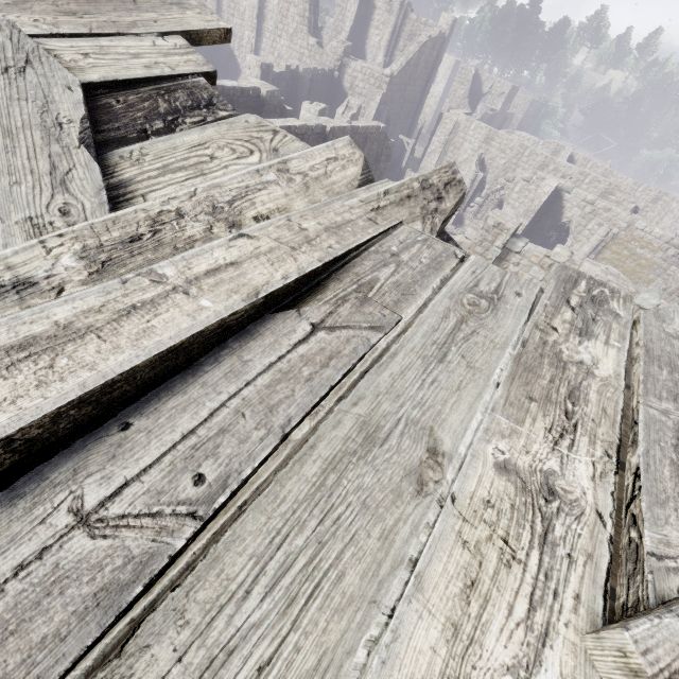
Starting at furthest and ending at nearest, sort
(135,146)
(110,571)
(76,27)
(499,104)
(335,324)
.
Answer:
(499,104) > (76,27) > (135,146) > (335,324) > (110,571)

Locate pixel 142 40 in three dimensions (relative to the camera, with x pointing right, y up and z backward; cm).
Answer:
(-180, 273, -310)

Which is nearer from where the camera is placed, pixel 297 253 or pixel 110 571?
pixel 110 571

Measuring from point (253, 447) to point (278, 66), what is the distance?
31.4 meters

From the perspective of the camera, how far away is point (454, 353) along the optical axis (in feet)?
6.09

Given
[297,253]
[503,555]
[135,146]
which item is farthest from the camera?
[135,146]

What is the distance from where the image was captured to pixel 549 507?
131 cm

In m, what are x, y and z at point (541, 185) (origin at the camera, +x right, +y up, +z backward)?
(14.57, 11.13, -24.47)

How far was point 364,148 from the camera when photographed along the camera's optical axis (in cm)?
2052

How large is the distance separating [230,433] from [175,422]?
22cm

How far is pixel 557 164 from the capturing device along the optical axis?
1050 inches

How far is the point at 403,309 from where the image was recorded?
6.73 feet

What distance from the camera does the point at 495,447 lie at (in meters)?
1.47

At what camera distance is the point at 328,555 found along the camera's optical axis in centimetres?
111

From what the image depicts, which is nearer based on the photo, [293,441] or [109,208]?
[293,441]

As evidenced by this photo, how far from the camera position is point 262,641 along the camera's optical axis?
94 cm

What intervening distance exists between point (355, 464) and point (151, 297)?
3.91ft

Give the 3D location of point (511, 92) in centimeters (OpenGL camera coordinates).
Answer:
(1993, 2852, -3925)

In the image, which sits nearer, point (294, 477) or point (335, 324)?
point (294, 477)

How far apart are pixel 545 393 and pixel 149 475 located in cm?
181

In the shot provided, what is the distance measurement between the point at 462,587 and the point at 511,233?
1558 centimetres

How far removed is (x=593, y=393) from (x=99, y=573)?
220 centimetres

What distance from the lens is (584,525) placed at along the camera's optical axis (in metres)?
1.27
